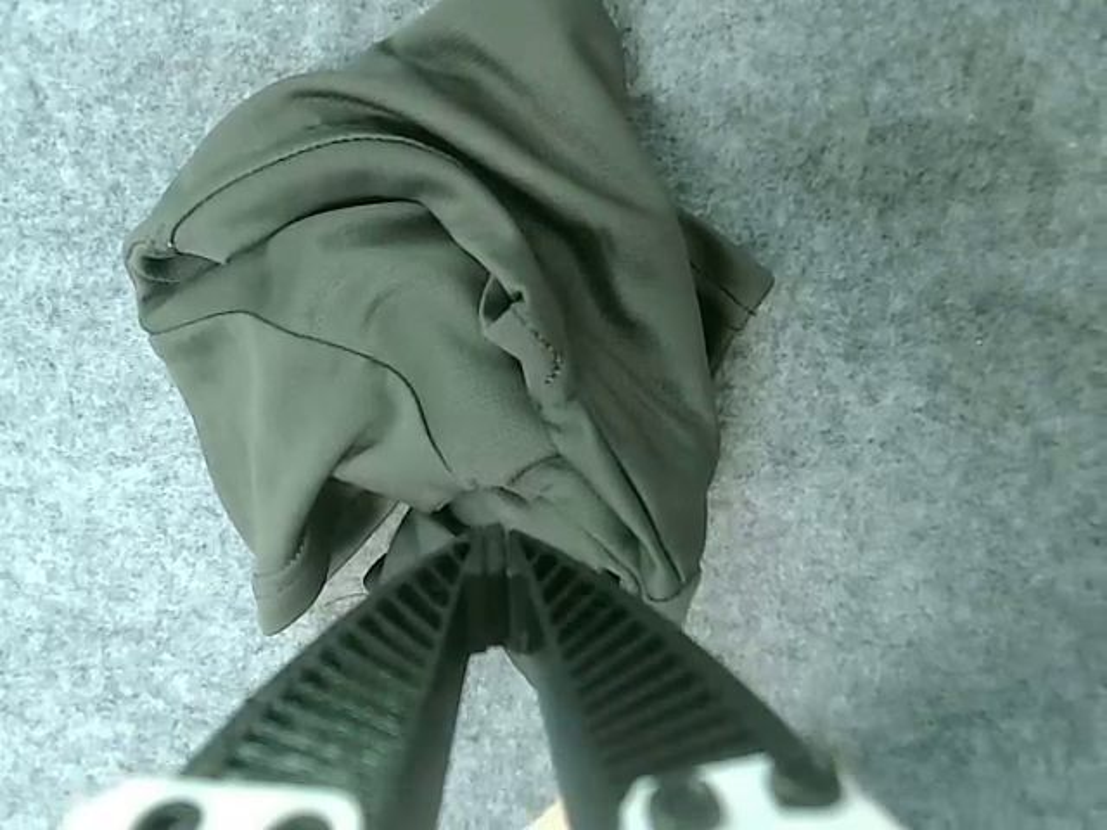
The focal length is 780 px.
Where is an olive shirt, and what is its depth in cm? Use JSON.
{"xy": [433, 329], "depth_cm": 18.4}
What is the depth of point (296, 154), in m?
0.192
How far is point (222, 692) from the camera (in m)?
0.266
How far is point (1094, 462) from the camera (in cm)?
22.7
